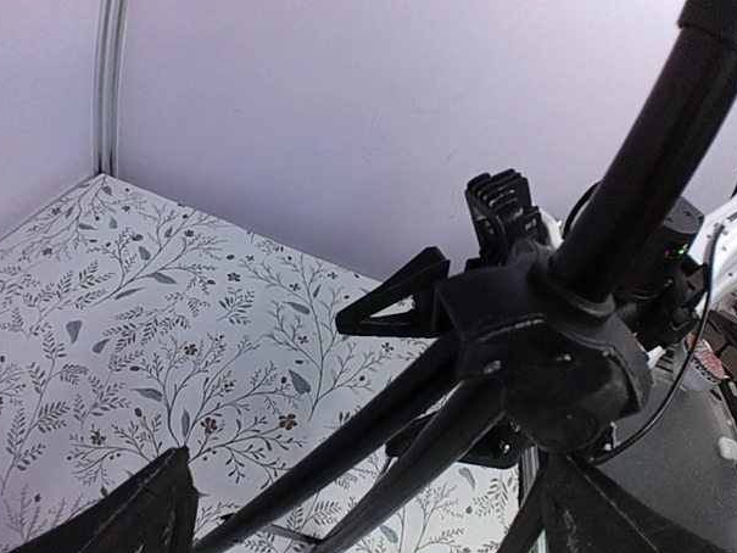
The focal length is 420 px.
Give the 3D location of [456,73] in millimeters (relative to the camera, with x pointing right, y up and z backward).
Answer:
(108, 248, -461)

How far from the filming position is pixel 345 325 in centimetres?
25.9

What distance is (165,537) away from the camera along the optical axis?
78 millimetres

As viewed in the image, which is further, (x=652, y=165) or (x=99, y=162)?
(x=99, y=162)

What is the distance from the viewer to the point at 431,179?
0.547 m

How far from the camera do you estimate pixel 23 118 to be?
39.0cm

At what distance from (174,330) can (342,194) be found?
29.8cm

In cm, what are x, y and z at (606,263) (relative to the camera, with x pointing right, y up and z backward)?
(5.7, 0.3, -8.9)

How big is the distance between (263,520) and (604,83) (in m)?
0.557

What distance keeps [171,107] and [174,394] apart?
42.6 centimetres

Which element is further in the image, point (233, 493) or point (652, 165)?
point (233, 493)

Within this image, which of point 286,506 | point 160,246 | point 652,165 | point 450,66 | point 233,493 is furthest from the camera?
point 160,246

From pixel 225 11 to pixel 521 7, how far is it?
377mm

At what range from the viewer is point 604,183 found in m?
0.086

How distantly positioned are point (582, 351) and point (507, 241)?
0.308ft

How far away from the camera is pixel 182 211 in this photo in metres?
0.572

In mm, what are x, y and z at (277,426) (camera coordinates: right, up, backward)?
(-87, -143, -372)

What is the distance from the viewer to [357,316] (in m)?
0.259

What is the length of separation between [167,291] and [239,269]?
10.2 cm

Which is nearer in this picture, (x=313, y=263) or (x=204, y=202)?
(x=313, y=263)

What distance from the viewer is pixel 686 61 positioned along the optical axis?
0.208 feet

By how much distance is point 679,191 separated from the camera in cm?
7.7

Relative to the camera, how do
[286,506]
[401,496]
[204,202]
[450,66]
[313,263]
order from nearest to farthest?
[286,506] < [401,496] < [450,66] < [313,263] < [204,202]
